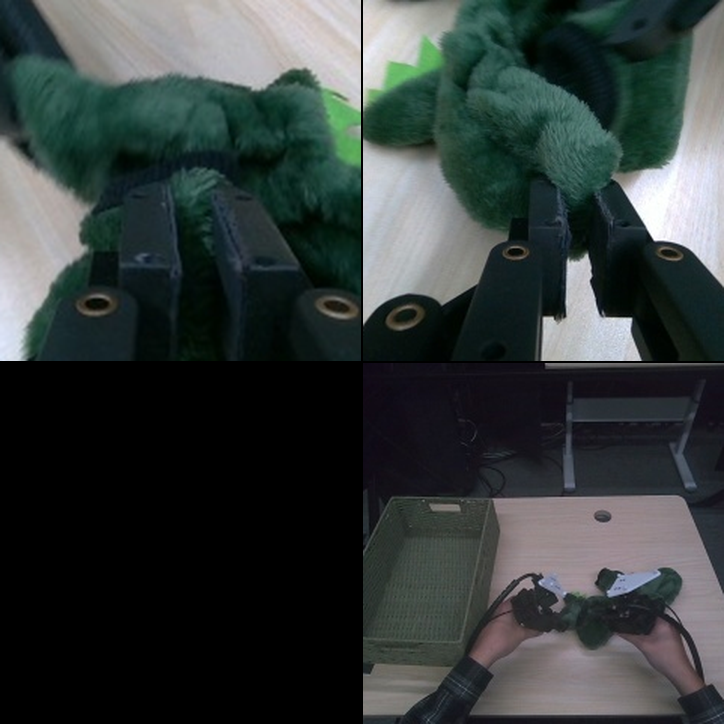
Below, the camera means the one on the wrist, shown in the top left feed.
Query: how far between the point at (40, 26) and the plush at (294, 161)
(1) 1.2cm (2) 3.6cm (3) 6.5cm (4) 2.0cm
Result: 3
Query: Checking: how far is the plush at (294, 161) from my camera right now?
(1) 11.4cm (2) 7.5cm
Result: 1
Query: Between the point at (271, 338) and the point at (306, 45), how far is it?
(1) 37.2cm (2) 16.9cm
Result: 2
Query: Q: distance between the point at (108, 194) and the point at (187, 206)?
Result: 2.3cm
Query: Check whether the distance from the camera to the point at (271, 338) exceeds 6cm.
(1) No (2) Yes
Result: 2
Query: Please report the distance between the lens and the point at (133, 36).
(1) 45.3cm (2) 5.5cm (3) 11.2cm (4) 22.5cm
Result: 4
